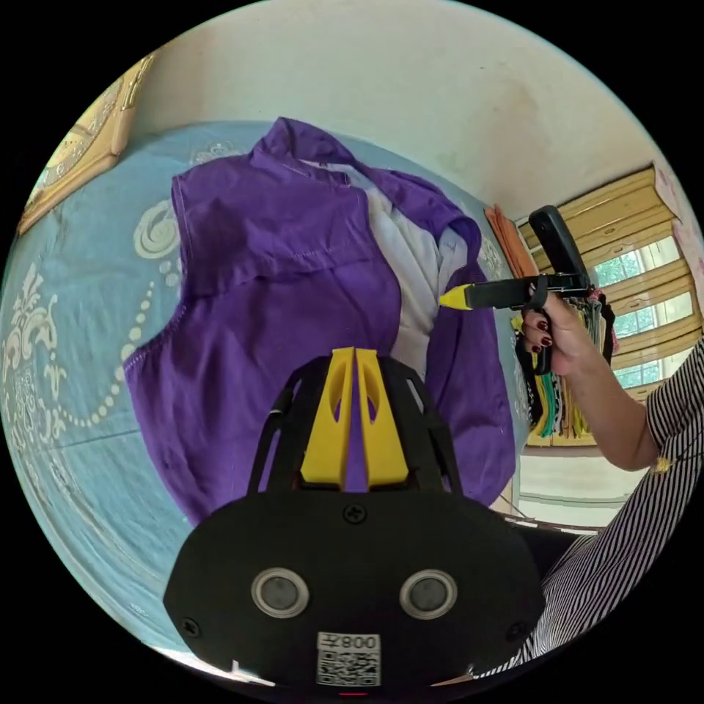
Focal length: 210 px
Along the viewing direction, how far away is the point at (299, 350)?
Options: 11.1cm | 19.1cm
19.1cm
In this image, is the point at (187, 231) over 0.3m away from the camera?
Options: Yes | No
No
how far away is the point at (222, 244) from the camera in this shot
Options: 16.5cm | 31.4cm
16.5cm
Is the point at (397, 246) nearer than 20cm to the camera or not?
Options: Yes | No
No
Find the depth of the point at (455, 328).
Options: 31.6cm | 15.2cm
31.6cm
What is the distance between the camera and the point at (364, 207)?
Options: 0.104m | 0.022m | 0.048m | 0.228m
0.228m
